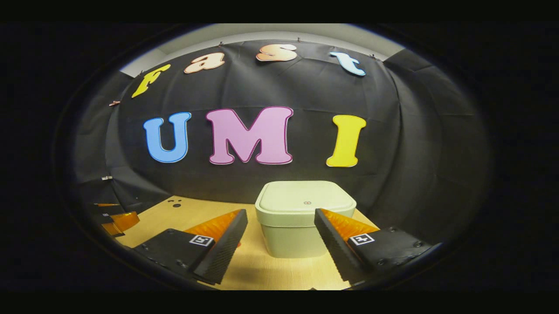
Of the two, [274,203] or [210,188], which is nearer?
[274,203]

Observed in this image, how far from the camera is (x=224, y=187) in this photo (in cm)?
65.7

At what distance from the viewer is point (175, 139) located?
0.509 meters

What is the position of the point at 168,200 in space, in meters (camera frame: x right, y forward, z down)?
(-0.774, 0.686, 0.311)

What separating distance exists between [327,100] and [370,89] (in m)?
0.276

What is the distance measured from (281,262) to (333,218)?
1.248 feet

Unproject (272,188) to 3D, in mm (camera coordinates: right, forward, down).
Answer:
(-20, 360, 84)

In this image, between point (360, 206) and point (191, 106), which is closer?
point (191, 106)

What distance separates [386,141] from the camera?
1.930 ft

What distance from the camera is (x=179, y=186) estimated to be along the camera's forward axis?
0.631 metres

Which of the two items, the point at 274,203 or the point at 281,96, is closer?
the point at 274,203

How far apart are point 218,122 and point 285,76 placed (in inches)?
13.83

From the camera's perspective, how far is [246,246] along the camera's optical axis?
42.3cm

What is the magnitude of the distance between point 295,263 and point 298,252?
0.086 m

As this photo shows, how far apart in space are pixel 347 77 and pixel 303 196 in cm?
60.6

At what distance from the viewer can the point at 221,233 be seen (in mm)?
86

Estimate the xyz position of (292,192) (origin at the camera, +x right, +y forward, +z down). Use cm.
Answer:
(3.2, 33.4, 8.8)

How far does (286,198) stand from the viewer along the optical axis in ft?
0.966

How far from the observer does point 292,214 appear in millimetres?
230

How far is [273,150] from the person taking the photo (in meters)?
0.575

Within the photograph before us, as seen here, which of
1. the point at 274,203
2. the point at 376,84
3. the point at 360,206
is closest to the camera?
the point at 274,203

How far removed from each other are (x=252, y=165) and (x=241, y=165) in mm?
50

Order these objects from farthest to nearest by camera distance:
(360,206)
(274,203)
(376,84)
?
(360,206)
(376,84)
(274,203)
